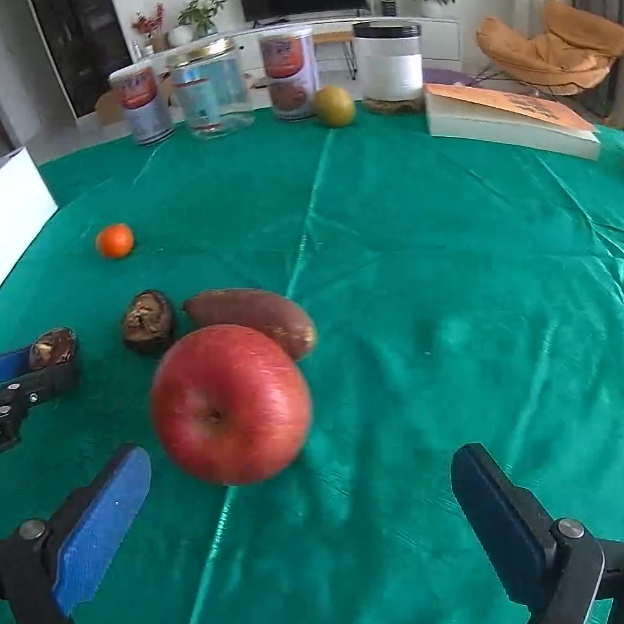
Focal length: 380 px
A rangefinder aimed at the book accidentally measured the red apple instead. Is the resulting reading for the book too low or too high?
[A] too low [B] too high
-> A
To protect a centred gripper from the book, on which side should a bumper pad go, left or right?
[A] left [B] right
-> B
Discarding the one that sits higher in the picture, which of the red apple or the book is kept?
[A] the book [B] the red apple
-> B
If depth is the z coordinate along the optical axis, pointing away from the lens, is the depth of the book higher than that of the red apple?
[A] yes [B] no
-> A
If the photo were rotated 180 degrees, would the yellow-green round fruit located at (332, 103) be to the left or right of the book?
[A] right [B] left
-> A
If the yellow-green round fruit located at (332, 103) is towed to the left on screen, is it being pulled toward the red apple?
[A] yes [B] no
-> A
